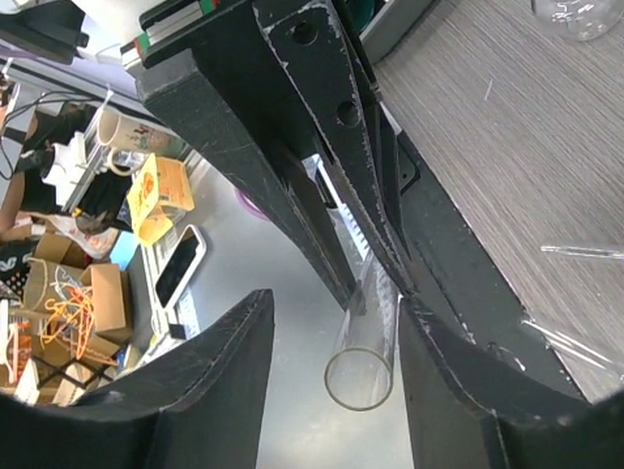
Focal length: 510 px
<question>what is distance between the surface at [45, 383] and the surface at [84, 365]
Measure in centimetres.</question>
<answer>Roughly 20.4 centimetres.</answer>
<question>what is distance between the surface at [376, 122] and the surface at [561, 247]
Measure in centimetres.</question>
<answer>Roughly 29.9 centimetres.</answer>
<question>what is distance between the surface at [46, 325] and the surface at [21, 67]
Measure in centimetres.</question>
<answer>Roughly 279.4 centimetres.</answer>
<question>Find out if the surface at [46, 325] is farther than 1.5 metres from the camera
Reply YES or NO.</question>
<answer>YES.</answer>
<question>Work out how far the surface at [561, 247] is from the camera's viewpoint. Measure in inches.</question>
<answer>Roughly 17.0 inches.</answer>
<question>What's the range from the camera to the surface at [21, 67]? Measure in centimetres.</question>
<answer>Roughly 72.8 centimetres.</answer>
